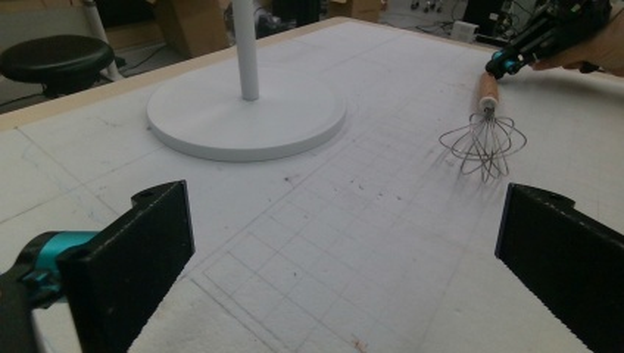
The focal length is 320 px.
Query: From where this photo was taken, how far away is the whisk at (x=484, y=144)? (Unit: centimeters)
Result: ~31.5 centimetres.
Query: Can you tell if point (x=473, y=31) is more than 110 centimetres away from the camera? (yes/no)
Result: Yes.
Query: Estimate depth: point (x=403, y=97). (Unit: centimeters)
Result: ~39.3 centimetres.
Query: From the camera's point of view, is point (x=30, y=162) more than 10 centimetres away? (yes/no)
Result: Yes.
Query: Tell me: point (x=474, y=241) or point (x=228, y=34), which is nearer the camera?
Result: Point (x=474, y=241).
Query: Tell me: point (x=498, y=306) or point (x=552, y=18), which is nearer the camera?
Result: Point (x=498, y=306).
